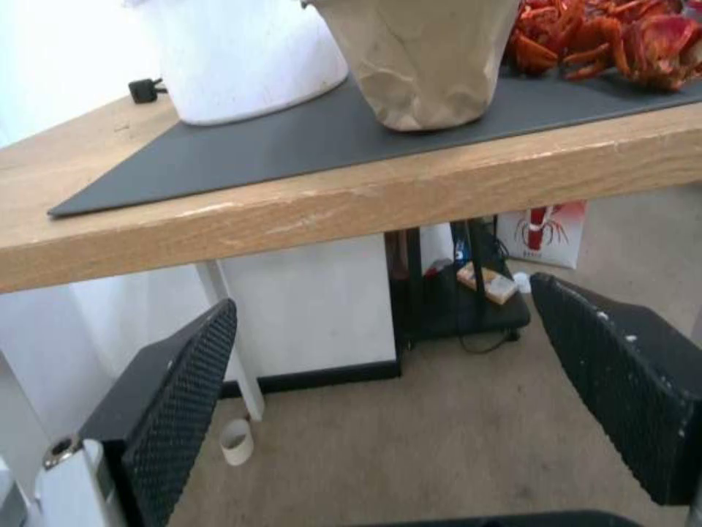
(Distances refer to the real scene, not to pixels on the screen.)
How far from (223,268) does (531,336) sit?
96.3cm

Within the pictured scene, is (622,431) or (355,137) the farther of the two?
(355,137)

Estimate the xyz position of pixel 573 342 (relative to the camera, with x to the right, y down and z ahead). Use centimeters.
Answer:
(6.4, 1.6, 10.0)

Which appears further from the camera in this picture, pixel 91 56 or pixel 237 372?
pixel 237 372

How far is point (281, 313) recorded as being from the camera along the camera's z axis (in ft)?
3.53

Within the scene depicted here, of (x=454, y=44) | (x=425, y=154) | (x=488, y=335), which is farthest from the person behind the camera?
(x=488, y=335)

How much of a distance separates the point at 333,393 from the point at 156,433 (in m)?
1.07

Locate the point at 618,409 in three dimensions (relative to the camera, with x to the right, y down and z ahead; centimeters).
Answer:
(6.5, 2.5, 8.4)

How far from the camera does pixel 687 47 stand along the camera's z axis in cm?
17.4

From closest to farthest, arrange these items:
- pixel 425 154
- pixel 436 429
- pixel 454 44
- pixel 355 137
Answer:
pixel 454 44
pixel 425 154
pixel 355 137
pixel 436 429

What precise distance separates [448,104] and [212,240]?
0.14 metres

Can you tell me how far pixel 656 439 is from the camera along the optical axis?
0.241 ft

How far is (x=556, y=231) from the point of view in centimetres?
130.9

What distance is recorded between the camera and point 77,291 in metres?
1.07

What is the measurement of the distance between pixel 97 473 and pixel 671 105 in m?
0.25

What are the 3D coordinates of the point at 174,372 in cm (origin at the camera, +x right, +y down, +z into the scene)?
(-4.1, 1.8, 8.4)

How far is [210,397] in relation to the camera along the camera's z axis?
0.10 m

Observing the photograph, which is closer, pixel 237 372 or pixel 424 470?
pixel 424 470

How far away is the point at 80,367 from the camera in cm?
106.0

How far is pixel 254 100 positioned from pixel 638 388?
0.31 meters

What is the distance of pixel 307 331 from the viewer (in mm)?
1095

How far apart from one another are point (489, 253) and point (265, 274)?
33.01 inches

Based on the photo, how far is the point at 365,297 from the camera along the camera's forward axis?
1041 millimetres
